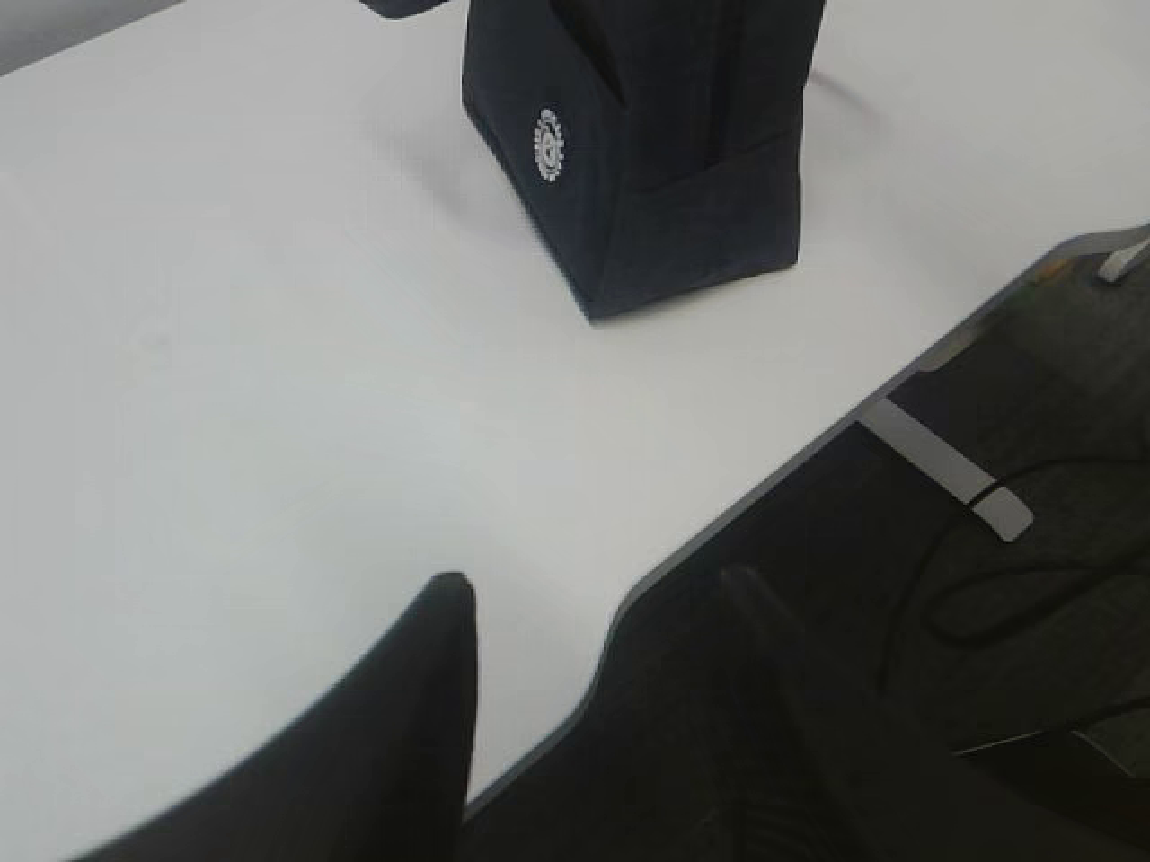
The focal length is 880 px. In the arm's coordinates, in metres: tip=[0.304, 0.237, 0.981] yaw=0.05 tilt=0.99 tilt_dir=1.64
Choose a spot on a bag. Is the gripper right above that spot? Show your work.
Bag: pixel (640, 121)
Going straight down, the gripper lands: below the image
Offset right in the image ≈ 0.020 m
Offset up in the image ≈ 0.276 m
Image right, in the arm's axes = (cos(yaw), sin(yaw)) = (cos(0.05), sin(0.05)) = (0.999, 0.050)
Image up, in the arm's axes = (-sin(yaw), cos(yaw)) = (-0.050, 0.999)
Move = offset right × image right + offset up × image up = 0.020 × (0.999, 0.050) + 0.276 × (-0.050, 0.999) = (0.006, 0.277) m
New position = tip + move = (0.304, 0.237) + (0.006, 0.277) = (0.310, 0.514) m
Distance to move = √(0.006² + 0.277²) = 0.277 m
Lined up (within 0.02 m)? 0.277 ≥ 0.02, so no
